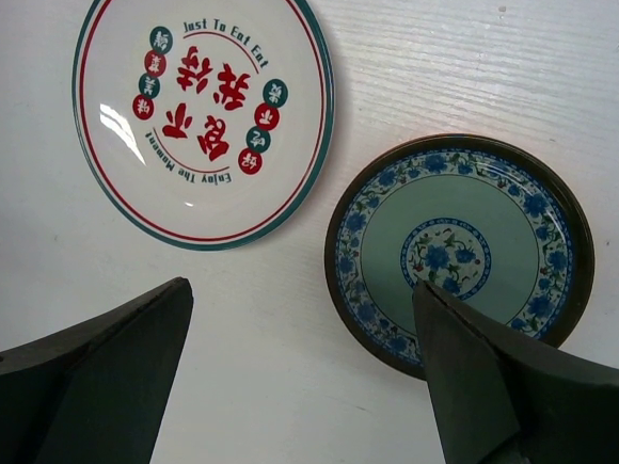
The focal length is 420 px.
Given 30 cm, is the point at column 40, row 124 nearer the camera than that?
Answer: Nope
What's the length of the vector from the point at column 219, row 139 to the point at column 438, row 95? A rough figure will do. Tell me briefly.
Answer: ~15 cm
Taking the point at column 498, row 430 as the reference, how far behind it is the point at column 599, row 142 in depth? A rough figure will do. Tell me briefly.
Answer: by 15 cm
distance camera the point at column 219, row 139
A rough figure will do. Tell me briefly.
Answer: Estimated at 30 cm.
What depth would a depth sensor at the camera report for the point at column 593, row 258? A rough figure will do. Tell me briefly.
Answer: Looks like 22 cm.
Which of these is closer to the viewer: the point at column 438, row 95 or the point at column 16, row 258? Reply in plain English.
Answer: The point at column 438, row 95, by the look of it.
